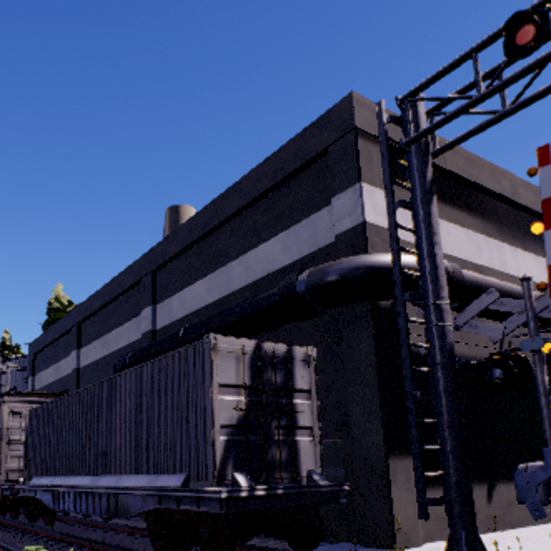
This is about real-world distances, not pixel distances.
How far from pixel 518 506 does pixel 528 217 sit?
9.83m

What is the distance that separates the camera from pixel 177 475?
30.5 feet

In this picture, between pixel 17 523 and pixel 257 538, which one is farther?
pixel 17 523

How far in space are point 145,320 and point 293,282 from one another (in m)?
10.8

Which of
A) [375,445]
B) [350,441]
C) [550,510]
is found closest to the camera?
[375,445]

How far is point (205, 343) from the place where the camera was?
9.33 m

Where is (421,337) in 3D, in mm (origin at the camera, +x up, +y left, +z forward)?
(-1664, -3624, 13961)

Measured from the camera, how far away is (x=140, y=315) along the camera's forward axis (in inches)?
892

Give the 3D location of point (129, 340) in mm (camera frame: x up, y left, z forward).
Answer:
(-2976, 6643, 23193)

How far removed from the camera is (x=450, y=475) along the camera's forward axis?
9.06m

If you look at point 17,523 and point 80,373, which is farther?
point 80,373

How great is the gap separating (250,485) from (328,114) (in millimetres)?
10230

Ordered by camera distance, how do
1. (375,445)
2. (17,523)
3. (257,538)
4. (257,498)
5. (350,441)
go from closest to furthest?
(257,498) < (375,445) < (350,441) < (257,538) < (17,523)

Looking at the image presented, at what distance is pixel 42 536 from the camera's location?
13825 millimetres

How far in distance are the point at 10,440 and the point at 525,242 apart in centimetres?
1972

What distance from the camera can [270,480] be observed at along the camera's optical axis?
9.15m

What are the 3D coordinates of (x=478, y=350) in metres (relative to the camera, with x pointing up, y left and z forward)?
(-2.21, -5.55, 15.48)

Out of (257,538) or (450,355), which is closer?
(450,355)

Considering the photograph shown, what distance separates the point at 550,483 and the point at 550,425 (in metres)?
1.02

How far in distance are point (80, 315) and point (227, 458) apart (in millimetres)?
21561

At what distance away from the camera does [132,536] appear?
13803 mm

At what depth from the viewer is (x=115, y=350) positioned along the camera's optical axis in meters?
24.2

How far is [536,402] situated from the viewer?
54.9 feet
